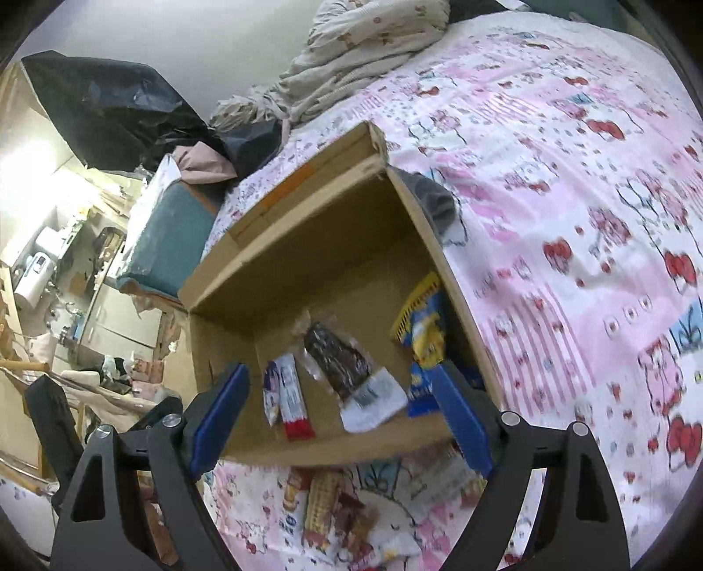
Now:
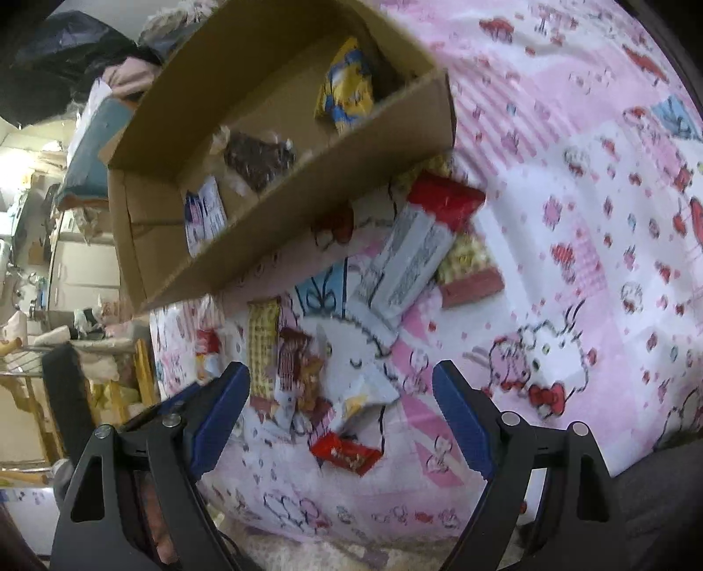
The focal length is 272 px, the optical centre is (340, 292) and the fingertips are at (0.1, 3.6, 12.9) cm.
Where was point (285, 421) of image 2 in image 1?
[333, 554]
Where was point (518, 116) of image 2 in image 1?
[550, 372]
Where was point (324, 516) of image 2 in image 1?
out of view
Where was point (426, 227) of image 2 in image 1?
[461, 466]
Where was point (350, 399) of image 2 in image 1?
[387, 549]
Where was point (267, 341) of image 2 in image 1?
[328, 499]
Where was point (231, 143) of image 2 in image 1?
[312, 333]
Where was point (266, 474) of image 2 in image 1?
out of view
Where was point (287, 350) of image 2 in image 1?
[344, 512]
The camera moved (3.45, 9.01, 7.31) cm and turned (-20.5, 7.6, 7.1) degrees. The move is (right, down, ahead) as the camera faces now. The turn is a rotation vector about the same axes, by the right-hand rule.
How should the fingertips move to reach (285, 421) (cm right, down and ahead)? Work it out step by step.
Same point in image 1: (333, 554)
Lens distortion: too large to triangulate
Depth ≈ 19.2 cm
Right of the camera ≈ -4.3 cm
Down from the camera ≈ 10.1 cm
From the fingertips = (right, down, depth) − fingertips = (-4.3, 10.1, 19.2) − (0.1, 3.6, 12.9) = (-4.4, 6.5, 6.3) cm
If I closed now, would that point be between the fingertips? no
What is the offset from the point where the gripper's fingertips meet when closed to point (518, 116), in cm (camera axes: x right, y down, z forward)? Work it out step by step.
Same point in image 1: (550, 372)
Lens distortion: too large to triangulate
Depth ≈ 11.6 cm
Right of the camera ≈ 11.3 cm
Down from the camera ≈ -11.1 cm
From the fingertips = (right, down, depth) − fingertips = (11.3, -11.1, 11.6) − (0.1, 3.6, 12.9) = (11.2, -14.7, -1.3) cm
If I closed now, would that point be between the fingertips? no
